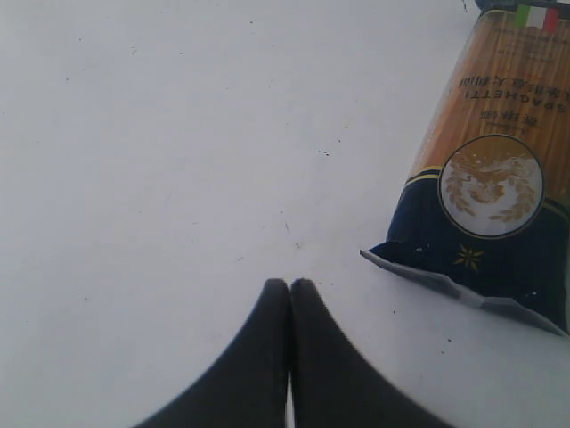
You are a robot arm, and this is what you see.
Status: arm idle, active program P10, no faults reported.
> What's the camera's distance to pixel (526,234), in cm?
22.3
> Find the distance between pixel (292,148) and the camera. (Unit: cm)
32.5
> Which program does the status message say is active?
The active program is P10.
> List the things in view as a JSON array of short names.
["spaghetti packet", "pale speckled surface", "black gripper"]
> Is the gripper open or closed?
It looks closed.
> Of the long spaghetti packet near (495,168) and pixel (277,208), which lies nearer to the camera?
long spaghetti packet near (495,168)
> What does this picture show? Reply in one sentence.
A packet of spaghetti with an orange-brown and dark blue wrapper lies on a pale speckled surface, with a black gripper at the bottom edge.
